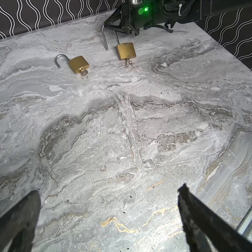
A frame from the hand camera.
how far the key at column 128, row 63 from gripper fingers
42.8 cm away.
